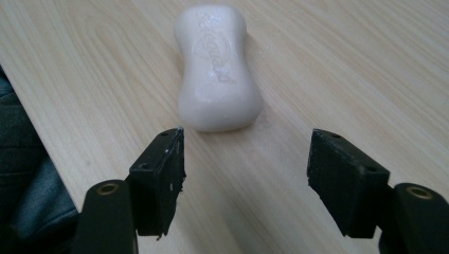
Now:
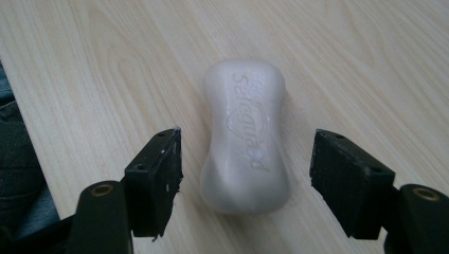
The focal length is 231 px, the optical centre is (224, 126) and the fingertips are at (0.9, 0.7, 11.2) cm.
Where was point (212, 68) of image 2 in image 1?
[177, 17]
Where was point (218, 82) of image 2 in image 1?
[184, 22]
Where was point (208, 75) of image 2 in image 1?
[175, 21]
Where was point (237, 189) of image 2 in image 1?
[207, 100]
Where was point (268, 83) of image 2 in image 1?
[228, 16]
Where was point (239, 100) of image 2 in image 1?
[203, 31]
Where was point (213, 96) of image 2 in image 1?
[181, 36]
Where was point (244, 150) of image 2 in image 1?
[211, 68]
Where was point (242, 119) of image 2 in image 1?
[208, 46]
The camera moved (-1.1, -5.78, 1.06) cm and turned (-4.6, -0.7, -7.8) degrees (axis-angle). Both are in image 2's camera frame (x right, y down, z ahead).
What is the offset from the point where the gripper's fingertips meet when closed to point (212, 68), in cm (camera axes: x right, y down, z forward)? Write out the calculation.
In image 1: (177, 17)
Lens distortion: small
Corrected for the turn = (177, 17) rotated by (4.6, 0.7, 7.8) degrees = (195, -12)
Disparity in y = -12 - 68 = -80 px
Pixels from centre = -12 - 126 = -138 px
Depth = (focal length * move down - pixels from centre * move ahead) / disparity = (231 * (-5.78) - (-138) * 1.06) / (-80) = (-1335.18 - (-146.28)) / (-80) = -1188.9 / (-80) = 14.9 cm
Right of the camera = (x - centre x) * depth / focal length = (212 - 224) * 14.9 / 231 = -0.8 cm
Down from the camera = (y - centre y) * depth / focal length = (68 - 126) * 14.9 / 231 = -3.7 cm
Offset = (right, down, depth) - fingertips = (-0.8, -3.7, 14.9) - (0.9, 0.7, 11.2) = (-1.7, -4.4, 3.7) cm
Between the fingers? no
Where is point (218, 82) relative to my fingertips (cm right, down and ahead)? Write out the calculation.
In image 1: (184, 22)
Lens distortion: small
Corrected for the turn = (184, 22) rotated by (4.6, 0.7, 7.8) degrees = (202, -5)
Disparity in y = -5 - 82 = -87 px
Pixels from centre = -5 - 126 = -131 px
Depth = (focal length * move down - pixels from centre * move ahead) / disparity = (231 * (-5.78) - (-131) * 1.06) / (-87) = (-1335.18 - (-138.86)) / (-87) = -1196.32 / (-87) = 13.8 cm
Right of the camera = (x - centre x) * depth / focal length = (218 - 224) * 13.8 / 231 = -0.4 cm
Down from the camera = (y - centre y) * depth / focal length = (82 - 126) * 13.8 / 231 = -2.6 cm
Offset = (right, down, depth) - fingertips = (-0.4, -2.6, 13.8) - (0.9, 0.7, 11.2) = (-1.3, -3.3, 2.6) cm
Between the fingers? no
